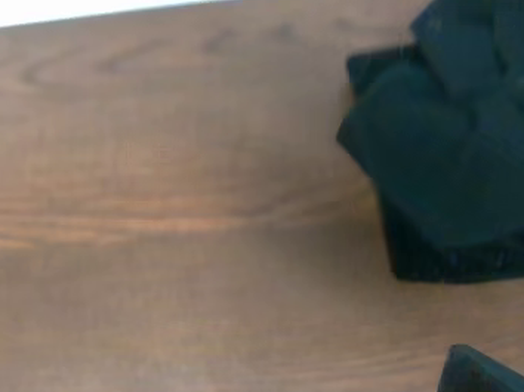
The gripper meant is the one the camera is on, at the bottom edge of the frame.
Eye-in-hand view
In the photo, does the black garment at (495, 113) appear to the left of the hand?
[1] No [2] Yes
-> [1] No
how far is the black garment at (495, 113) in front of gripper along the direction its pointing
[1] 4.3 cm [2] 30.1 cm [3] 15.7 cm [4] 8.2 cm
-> [2] 30.1 cm
